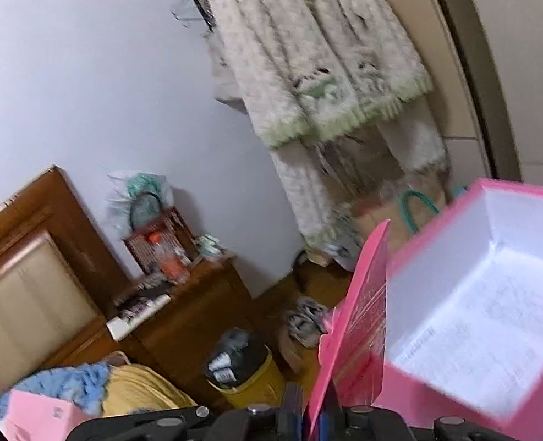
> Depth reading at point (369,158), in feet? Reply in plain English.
Depth: 5.2 feet.
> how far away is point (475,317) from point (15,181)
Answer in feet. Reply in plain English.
~4.9 feet
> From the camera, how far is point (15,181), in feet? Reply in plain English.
I'd estimate 4.3 feet.
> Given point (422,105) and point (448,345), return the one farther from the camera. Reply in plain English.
Point (422,105) is farther.
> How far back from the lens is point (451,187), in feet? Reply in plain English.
4.6 feet.
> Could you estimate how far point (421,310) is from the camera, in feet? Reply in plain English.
1.5 feet.
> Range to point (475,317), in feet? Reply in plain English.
1.4 feet.
